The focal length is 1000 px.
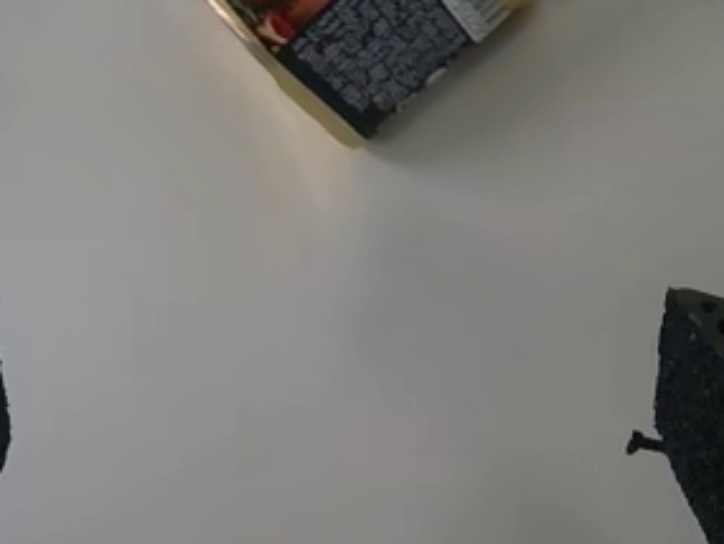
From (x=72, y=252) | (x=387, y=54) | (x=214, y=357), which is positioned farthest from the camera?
(x=72, y=252)

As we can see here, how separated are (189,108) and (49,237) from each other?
5.1cm

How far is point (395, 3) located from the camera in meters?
0.195

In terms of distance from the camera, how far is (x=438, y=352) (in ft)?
0.638

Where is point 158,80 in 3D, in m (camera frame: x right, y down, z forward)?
(-0.054, -0.051, 0.273)

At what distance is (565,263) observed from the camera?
0.188 metres

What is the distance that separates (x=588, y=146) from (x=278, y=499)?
0.306 ft

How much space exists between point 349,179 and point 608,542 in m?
0.100

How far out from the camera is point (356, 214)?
21.9 cm

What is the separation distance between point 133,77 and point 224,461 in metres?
0.121

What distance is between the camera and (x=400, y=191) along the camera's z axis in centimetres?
21.6

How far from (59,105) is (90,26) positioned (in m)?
0.027

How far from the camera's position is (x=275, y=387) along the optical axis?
211 millimetres

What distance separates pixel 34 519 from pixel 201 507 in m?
0.048

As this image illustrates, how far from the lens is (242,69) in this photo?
25.9 centimetres

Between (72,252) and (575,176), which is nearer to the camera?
(575,176)

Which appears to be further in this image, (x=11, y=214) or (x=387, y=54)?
(x=11, y=214)

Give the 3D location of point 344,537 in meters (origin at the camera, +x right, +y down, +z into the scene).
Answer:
(-0.003, 0.051, 0.188)

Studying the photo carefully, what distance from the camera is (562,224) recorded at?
0.630 ft

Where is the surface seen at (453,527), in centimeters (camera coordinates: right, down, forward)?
(1.7, 4.6, 17.8)

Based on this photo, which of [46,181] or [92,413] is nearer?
[92,413]

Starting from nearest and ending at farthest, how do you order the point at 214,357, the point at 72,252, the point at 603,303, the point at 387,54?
the point at 603,303, the point at 387,54, the point at 214,357, the point at 72,252

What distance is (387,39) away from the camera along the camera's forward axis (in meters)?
0.200
